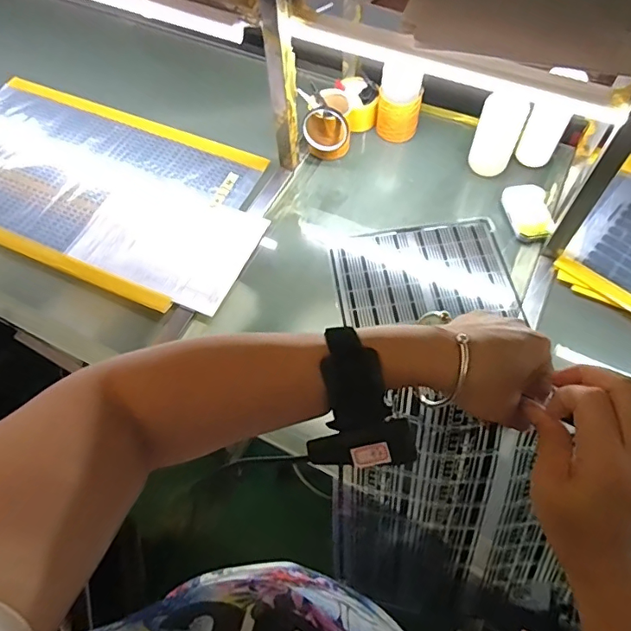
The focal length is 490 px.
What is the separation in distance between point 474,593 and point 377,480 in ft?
0.674

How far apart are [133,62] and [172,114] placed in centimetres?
17.5

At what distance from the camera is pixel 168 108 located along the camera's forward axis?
144.3cm

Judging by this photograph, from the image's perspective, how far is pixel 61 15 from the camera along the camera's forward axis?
116.4 cm

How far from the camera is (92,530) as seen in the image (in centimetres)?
24.2

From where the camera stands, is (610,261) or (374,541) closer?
(374,541)

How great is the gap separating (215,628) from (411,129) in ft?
2.923

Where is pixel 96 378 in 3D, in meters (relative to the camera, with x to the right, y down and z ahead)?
(-0.127, 0.035, 0.286)

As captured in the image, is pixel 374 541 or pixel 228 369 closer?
pixel 228 369

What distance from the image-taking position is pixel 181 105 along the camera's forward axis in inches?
56.85

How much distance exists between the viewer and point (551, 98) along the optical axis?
2.623 feet

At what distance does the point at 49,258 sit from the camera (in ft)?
2.516

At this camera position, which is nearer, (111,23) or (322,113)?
(322,113)

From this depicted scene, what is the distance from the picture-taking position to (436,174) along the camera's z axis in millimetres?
902

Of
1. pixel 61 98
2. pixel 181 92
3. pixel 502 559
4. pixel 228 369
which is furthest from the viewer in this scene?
pixel 181 92

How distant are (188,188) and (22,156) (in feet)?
1.082

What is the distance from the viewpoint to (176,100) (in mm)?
1429

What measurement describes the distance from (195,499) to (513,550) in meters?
0.914

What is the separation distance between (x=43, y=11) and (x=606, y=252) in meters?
1.337

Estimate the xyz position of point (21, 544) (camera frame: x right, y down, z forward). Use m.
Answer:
(-0.123, 0.095, 0.209)

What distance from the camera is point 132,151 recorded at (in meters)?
0.922

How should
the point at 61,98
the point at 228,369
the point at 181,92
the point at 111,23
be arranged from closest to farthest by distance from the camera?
the point at 228,369 → the point at 61,98 → the point at 111,23 → the point at 181,92

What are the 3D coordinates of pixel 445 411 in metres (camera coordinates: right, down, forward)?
(0.100, 0.072, 0.374)
